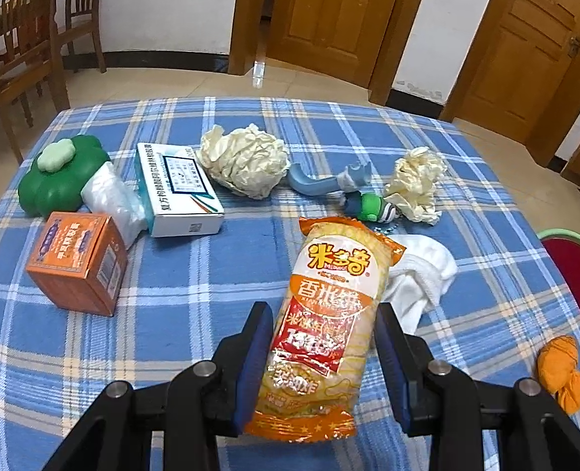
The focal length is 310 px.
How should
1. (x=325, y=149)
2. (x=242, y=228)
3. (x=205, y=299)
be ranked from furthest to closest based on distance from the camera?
(x=325, y=149), (x=242, y=228), (x=205, y=299)

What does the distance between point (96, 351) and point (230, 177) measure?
0.15m

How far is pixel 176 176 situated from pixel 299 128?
0.16 meters

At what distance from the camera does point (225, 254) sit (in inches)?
7.89

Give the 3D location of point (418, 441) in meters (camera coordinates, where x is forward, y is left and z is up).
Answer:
(0.132, -0.067, -0.116)

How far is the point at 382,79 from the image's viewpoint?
1.54m

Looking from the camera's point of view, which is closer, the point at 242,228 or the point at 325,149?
the point at 242,228

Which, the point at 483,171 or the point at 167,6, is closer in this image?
the point at 483,171

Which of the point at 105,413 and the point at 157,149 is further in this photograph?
the point at 157,149

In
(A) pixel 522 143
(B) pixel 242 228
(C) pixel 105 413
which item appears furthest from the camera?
(A) pixel 522 143

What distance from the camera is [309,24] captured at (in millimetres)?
1642

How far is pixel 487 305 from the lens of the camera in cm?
19.3

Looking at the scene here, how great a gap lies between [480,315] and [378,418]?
0.361ft

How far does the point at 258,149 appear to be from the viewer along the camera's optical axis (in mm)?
201

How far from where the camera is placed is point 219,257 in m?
0.20

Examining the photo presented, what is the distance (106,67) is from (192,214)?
2.29 metres

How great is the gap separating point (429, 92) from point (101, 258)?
185.5 centimetres

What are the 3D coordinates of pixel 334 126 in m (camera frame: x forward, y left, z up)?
(0.325, -0.047, 0.121)

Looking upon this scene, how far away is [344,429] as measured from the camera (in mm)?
94

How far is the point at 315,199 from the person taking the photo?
24.5cm

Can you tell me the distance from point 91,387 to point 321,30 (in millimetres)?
2074

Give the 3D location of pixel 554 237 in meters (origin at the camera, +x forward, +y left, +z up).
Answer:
(0.305, -0.357, -0.004)

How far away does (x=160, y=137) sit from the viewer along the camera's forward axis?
278 mm
